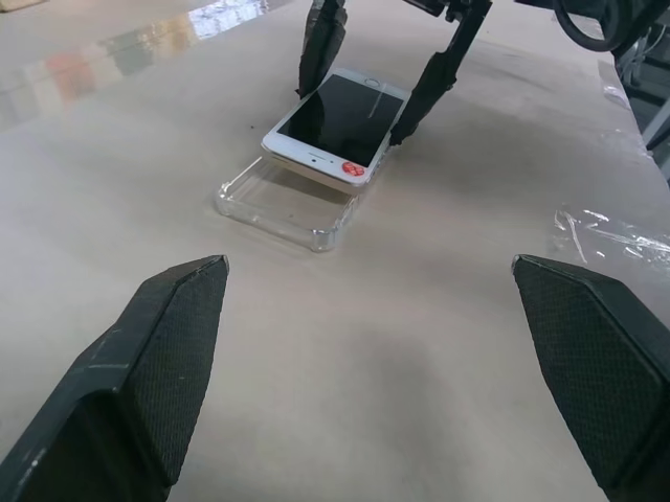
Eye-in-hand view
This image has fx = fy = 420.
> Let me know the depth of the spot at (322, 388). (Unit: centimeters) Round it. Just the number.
12
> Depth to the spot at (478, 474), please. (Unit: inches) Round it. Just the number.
4
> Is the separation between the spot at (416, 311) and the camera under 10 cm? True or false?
False
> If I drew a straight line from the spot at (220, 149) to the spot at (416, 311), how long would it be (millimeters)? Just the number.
132
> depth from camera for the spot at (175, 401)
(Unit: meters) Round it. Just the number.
0.07
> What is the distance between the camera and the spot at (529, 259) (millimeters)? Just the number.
96
